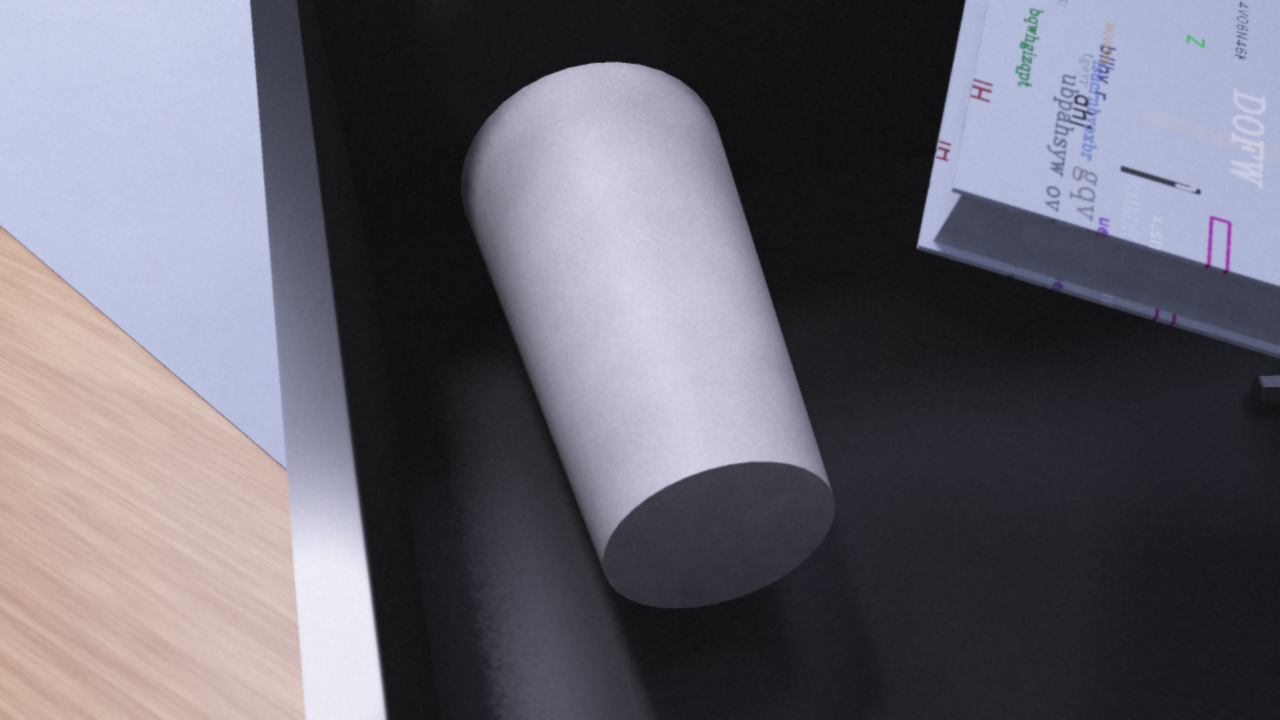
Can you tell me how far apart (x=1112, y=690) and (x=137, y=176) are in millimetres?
294

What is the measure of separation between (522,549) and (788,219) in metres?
0.128

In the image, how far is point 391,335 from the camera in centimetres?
32.6

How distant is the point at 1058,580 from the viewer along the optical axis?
0.905 ft

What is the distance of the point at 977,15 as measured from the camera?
0.724 feet

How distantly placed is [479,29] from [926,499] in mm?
153

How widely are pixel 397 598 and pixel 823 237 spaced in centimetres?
19.7

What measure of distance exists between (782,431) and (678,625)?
56 millimetres

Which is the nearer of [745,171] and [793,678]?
[793,678]

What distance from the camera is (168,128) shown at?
15.35 inches

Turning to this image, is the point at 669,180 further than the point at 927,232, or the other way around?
the point at 669,180

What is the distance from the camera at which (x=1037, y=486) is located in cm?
29.3

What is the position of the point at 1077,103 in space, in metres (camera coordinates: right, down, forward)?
(0.067, -0.039, 0.195)

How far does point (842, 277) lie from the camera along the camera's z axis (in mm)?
340

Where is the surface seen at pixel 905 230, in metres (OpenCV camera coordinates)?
(0.073, -0.036, 0.352)

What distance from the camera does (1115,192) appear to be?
7.41 inches

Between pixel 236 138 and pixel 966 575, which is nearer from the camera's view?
pixel 966 575

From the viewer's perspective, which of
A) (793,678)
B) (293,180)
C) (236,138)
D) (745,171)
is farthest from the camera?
(236,138)

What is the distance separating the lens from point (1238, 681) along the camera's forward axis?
0.260 metres

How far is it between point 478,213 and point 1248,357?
0.193 m

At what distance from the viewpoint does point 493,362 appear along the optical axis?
0.320 m

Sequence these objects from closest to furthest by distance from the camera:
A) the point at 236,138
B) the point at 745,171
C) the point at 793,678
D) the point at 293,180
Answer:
the point at 293,180
the point at 793,678
the point at 745,171
the point at 236,138

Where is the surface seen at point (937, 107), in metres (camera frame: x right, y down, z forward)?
(0.084, -0.071, 0.362)
